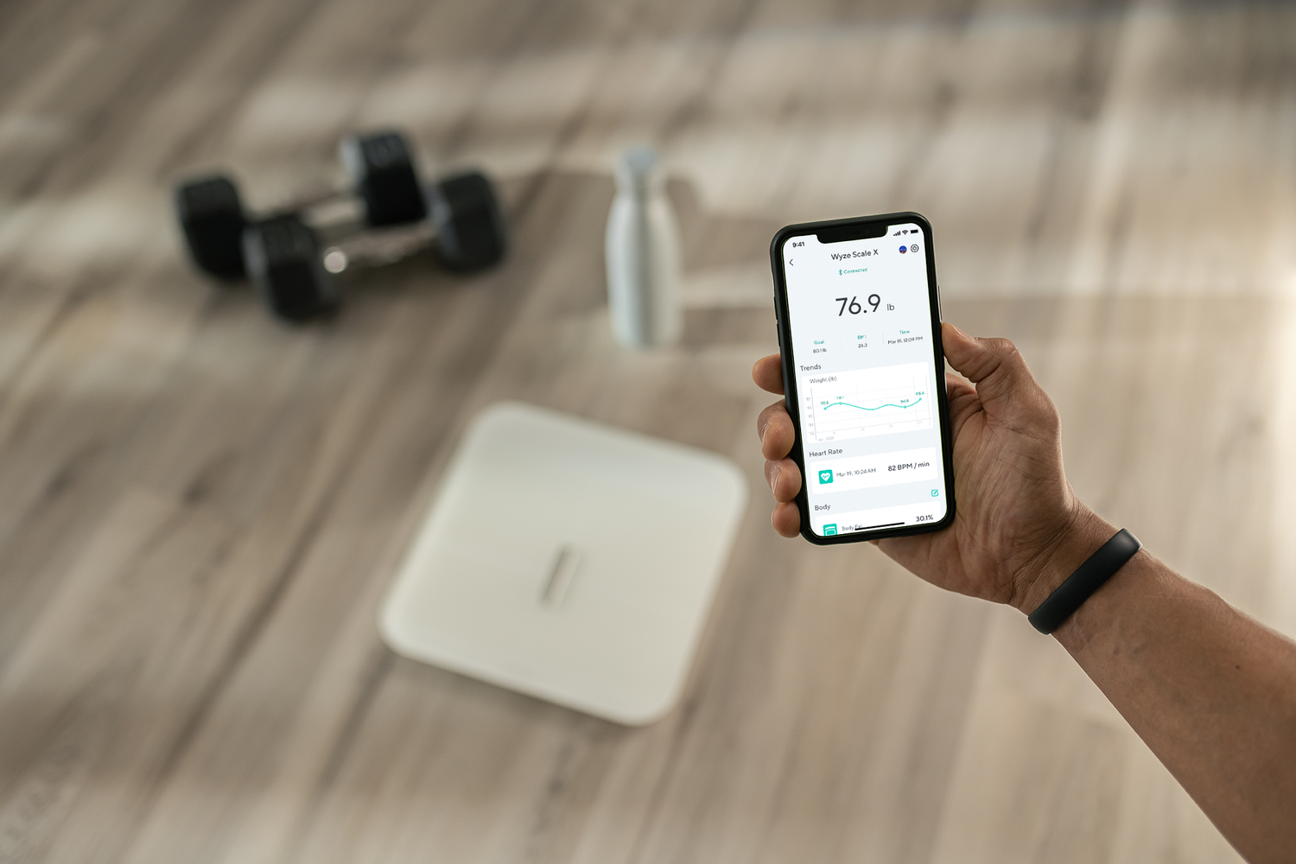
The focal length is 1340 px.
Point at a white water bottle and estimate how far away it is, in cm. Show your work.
Position in the image: (642, 256)
Edge pixels: (637, 147), (647, 346)
Size in pixels = sqrt((647 - 637)^2 + (346 - 147)^2) = 199 px
Physical size: about 20.0 cm
Distance = focal length * physical size / size in pixels = 1340 * 20.0 / 199 = 134.7 cm
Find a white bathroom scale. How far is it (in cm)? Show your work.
Position in the image: (568, 561)
Edge pixels: (386, 597), (736, 527)
Size in pixels = sqrt((736 - 386)^2 + (597 - 527)^2) = 357 px
Physical size: about 34.7 cm
Distance = focal length * physical size / size in pixels = 1340 * 34.7 / 357 = 130.2 cm
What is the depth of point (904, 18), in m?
1.745
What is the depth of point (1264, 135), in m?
1.618
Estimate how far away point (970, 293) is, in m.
1.503
